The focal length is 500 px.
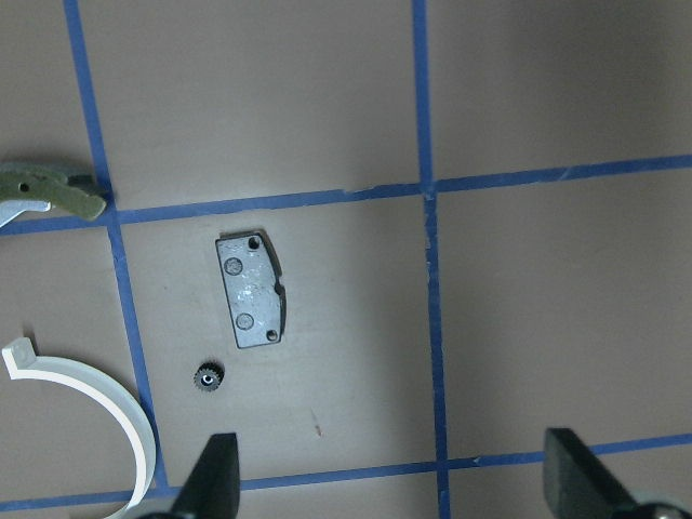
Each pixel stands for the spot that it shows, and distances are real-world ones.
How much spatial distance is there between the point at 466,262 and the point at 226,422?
23.7 cm

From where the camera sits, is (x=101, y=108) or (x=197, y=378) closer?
(x=101, y=108)

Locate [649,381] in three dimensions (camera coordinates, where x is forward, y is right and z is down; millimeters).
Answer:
(418, 251, 100)

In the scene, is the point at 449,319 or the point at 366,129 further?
the point at 449,319

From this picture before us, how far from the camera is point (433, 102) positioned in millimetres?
365

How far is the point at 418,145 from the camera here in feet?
1.22

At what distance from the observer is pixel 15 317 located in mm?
395

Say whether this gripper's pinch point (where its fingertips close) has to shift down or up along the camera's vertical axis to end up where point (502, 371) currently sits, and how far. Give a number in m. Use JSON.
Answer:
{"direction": "down", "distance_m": 0.033}

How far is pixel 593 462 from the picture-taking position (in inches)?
4.84

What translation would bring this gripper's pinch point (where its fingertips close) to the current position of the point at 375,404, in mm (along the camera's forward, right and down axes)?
(258, 10, 62)

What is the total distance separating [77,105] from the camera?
1.182 ft

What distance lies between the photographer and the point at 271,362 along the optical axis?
16.06 inches

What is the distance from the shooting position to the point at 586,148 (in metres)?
0.38

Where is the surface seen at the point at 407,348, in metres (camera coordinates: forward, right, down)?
(0.407, 0.047, 0.071)

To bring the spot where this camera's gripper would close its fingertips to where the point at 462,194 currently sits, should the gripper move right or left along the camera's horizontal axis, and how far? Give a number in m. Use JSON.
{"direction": "right", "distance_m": 0.074}

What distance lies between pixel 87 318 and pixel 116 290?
3.4 cm

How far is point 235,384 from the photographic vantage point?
412mm

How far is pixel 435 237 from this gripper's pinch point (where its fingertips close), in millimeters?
246

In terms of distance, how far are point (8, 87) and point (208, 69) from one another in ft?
0.47

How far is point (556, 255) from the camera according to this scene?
1.288 ft

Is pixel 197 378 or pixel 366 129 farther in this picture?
pixel 197 378

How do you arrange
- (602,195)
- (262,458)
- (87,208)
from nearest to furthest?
(87,208) → (602,195) → (262,458)

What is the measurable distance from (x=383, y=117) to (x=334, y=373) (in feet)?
0.67

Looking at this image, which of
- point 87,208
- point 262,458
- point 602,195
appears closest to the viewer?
point 87,208

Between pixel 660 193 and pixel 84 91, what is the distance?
43.4 centimetres

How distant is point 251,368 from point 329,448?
97mm

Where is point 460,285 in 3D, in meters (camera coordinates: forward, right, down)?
(0.397, 0.088, 0.019)
